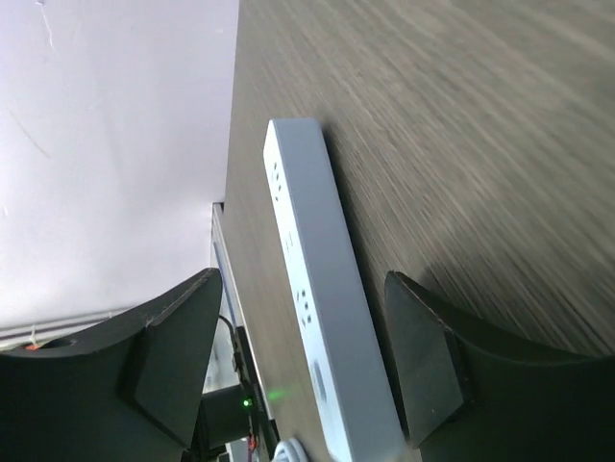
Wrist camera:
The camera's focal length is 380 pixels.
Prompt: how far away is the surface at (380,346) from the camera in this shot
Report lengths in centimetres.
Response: About 17.8 cm

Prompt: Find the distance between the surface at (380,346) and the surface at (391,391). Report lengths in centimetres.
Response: About 2.1 cm

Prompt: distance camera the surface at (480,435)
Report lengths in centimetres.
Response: About 6.8 cm

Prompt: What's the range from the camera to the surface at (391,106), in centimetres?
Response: About 14.6 cm

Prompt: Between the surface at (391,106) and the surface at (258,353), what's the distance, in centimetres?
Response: About 37.1 cm

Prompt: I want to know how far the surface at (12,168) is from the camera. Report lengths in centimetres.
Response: About 45.3 cm

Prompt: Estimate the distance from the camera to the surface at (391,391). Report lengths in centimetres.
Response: About 17.3 cm

